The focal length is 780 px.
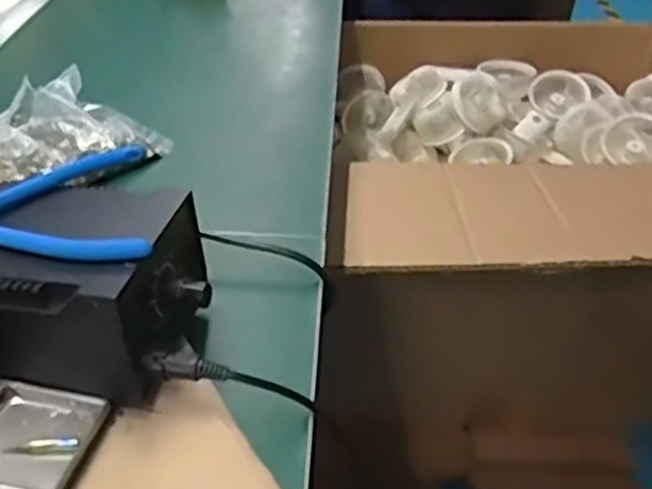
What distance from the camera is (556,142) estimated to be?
1.250m

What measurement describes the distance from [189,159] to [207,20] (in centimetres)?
21.2

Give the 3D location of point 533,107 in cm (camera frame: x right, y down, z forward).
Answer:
(33.5, -22.1, 127.7)

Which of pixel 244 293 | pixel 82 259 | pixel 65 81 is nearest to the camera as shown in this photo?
pixel 82 259

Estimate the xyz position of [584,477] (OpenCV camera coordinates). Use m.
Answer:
(0.376, 0.340, 1.154)

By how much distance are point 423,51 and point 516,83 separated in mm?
165

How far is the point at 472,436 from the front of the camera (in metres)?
1.126

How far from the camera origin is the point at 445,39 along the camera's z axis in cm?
131.0

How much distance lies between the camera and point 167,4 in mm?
1167

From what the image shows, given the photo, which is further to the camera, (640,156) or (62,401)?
(640,156)

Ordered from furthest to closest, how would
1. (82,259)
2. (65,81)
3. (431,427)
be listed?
(431,427)
(65,81)
(82,259)

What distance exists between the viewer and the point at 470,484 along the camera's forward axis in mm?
1188

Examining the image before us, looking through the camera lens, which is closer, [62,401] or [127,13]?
[62,401]

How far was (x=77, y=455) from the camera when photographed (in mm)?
406

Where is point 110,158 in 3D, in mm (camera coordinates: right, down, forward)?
(-143, -57, 508)

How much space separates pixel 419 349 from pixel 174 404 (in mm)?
607

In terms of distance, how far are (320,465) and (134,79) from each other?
649mm

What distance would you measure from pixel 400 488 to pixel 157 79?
722mm

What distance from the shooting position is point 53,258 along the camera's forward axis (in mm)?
413

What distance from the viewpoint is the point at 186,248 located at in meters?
0.488

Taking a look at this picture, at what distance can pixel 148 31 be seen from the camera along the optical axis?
1.177 meters

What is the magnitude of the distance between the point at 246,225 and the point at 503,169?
455 millimetres
